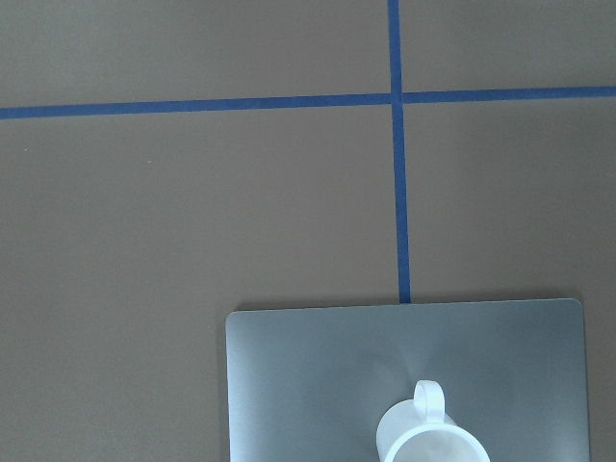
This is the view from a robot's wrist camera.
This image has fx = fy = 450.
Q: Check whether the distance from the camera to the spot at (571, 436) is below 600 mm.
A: Yes
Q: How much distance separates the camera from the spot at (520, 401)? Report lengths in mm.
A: 376 mm
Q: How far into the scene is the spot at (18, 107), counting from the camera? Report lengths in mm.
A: 392 mm
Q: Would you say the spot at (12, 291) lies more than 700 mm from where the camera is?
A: No
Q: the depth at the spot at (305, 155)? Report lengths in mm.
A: 391 mm
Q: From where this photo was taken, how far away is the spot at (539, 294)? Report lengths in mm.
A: 387 mm
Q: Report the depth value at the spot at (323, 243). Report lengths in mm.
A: 389 mm
